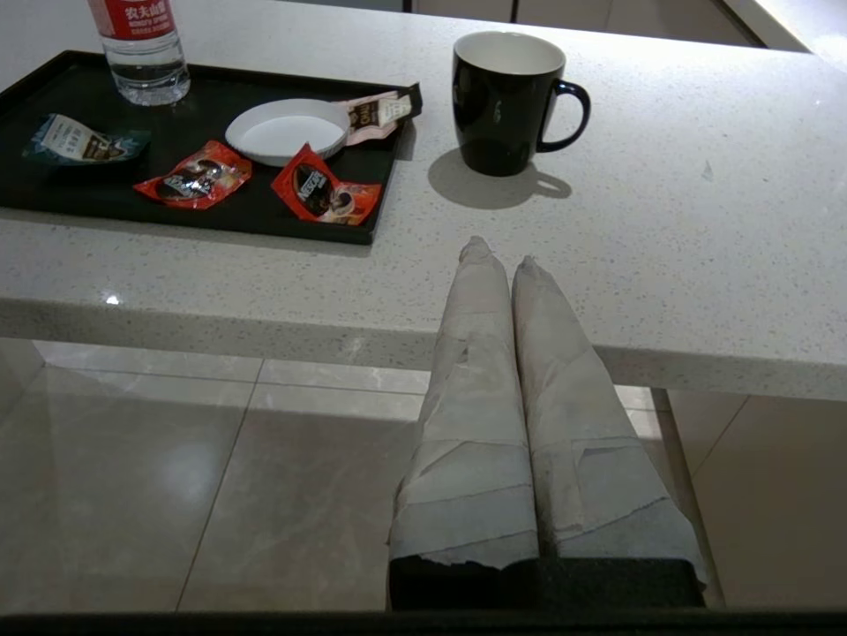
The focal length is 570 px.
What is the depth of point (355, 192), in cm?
43.9
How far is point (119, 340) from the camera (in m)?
0.360
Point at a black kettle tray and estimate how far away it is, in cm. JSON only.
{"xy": [7, 182], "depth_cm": 41.5}
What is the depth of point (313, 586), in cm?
103.8
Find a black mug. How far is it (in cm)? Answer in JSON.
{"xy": [505, 107], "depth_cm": 43.2}
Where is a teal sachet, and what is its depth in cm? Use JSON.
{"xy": [82, 142], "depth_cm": 43.9}
